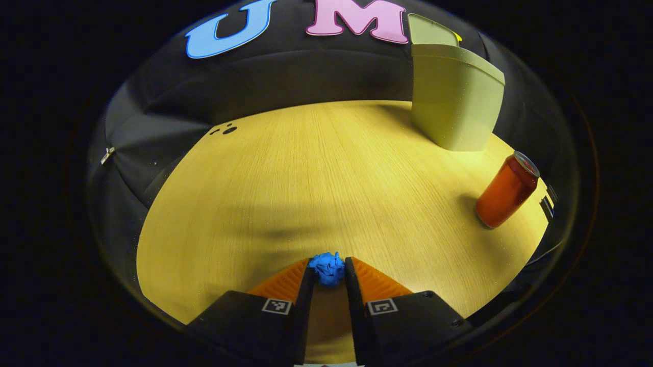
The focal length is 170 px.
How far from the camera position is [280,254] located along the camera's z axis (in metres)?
0.162

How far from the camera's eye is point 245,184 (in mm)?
248

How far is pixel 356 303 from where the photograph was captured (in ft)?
0.212

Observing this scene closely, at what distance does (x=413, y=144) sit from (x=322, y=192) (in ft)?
0.758

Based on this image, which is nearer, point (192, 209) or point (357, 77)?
point (192, 209)

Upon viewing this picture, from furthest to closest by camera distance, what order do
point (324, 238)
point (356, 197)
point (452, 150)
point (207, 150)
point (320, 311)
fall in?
point (207, 150), point (452, 150), point (356, 197), point (324, 238), point (320, 311)

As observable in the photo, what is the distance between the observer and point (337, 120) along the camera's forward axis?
400mm

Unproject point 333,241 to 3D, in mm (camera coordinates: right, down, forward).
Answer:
(7, 67, 170)

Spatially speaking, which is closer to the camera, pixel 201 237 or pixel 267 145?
pixel 201 237

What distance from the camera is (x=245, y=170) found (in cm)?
27.7

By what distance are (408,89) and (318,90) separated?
360 millimetres

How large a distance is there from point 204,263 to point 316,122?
42.6 centimetres

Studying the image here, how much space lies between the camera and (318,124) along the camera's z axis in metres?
0.388

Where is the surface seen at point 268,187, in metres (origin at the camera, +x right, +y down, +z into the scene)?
(-0.090, -0.001, 0.239)

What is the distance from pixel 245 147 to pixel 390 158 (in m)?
0.322

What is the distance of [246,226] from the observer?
0.191 m

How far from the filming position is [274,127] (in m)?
0.407

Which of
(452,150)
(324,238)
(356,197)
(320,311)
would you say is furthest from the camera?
(452,150)

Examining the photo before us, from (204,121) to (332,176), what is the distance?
62.3 cm

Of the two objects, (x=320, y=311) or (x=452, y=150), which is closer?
(x=320, y=311)

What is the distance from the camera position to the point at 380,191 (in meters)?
0.216

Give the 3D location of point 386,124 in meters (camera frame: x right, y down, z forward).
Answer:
(0.154, -0.186, 0.371)

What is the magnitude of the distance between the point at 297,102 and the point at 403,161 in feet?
1.510
